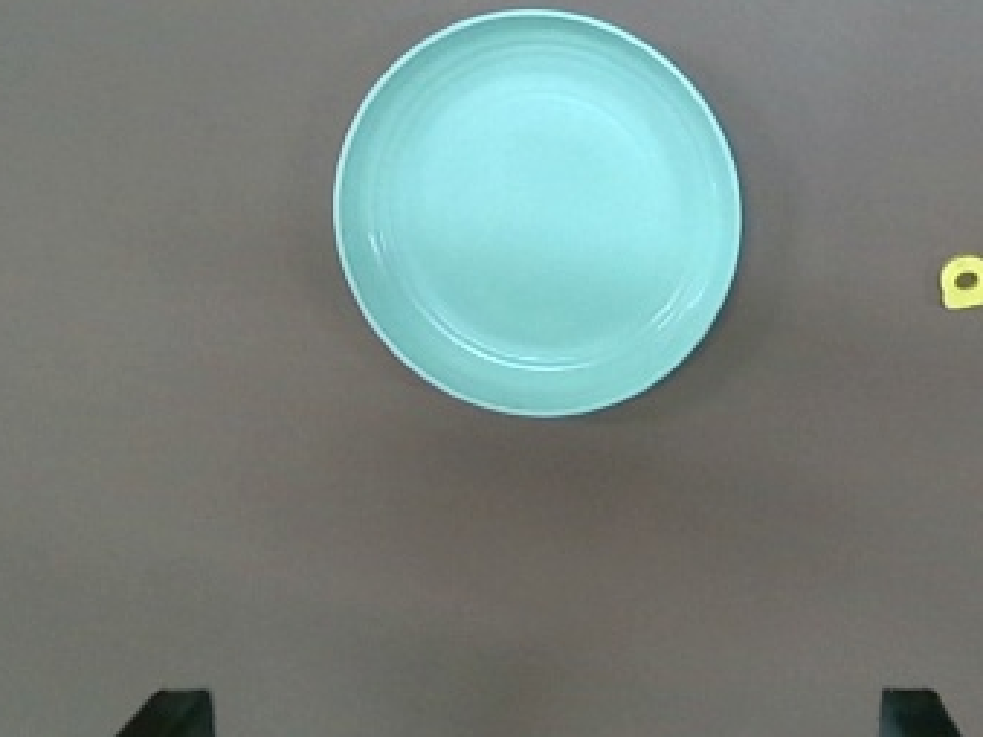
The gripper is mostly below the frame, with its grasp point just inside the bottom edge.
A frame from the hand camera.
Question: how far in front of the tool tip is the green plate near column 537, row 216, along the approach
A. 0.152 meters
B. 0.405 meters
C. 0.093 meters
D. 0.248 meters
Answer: B.

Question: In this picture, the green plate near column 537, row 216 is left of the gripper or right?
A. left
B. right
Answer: A.

